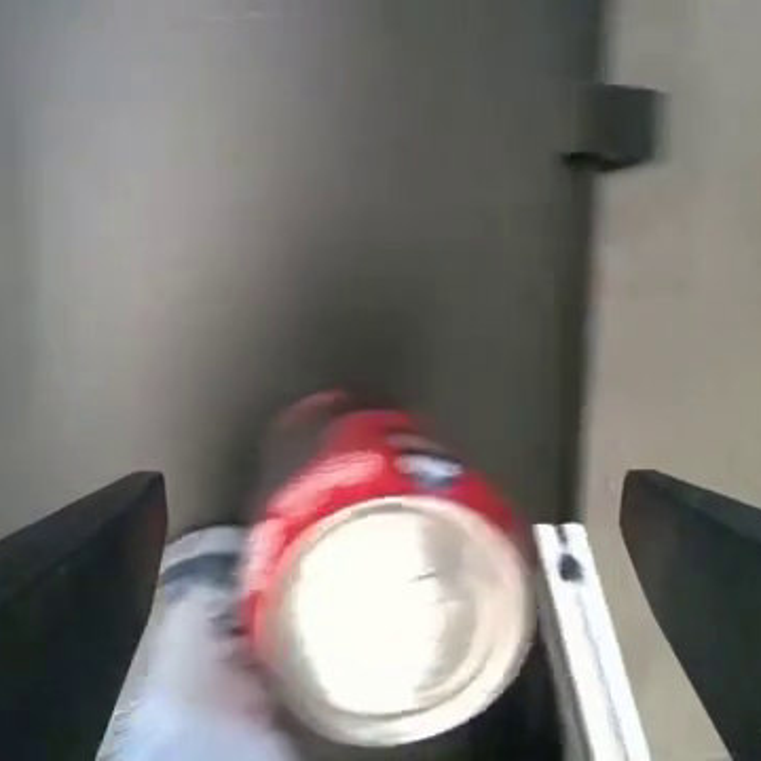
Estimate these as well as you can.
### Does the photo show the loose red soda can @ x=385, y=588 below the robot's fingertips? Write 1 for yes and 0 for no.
1

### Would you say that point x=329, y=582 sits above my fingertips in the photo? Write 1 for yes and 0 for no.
0

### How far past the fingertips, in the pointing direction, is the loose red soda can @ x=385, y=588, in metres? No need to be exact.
0.02 m

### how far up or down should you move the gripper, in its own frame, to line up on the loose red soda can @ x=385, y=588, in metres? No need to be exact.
down by 0.03 m

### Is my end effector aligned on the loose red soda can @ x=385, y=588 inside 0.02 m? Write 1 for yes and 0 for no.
0

